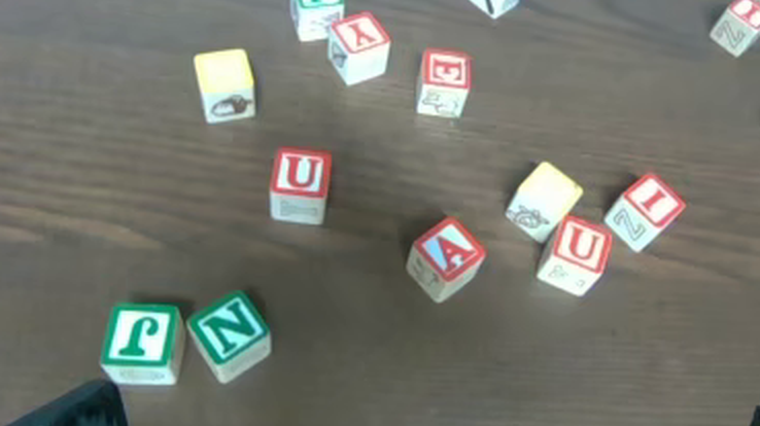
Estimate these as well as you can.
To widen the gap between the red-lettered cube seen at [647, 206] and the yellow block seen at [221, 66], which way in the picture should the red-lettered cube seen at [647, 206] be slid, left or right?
right
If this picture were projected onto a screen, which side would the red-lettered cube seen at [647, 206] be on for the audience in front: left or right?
right
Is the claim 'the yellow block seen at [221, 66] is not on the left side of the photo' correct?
no
